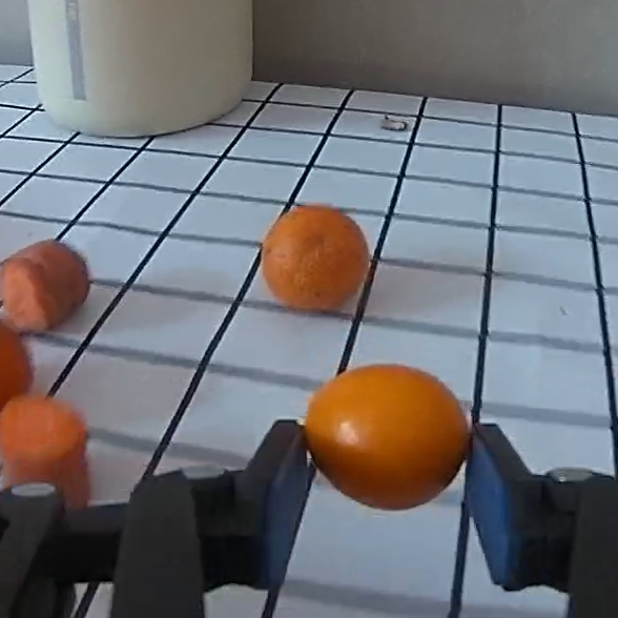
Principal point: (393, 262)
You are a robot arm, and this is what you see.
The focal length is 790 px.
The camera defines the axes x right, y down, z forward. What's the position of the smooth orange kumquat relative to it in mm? (0, 31, 136)
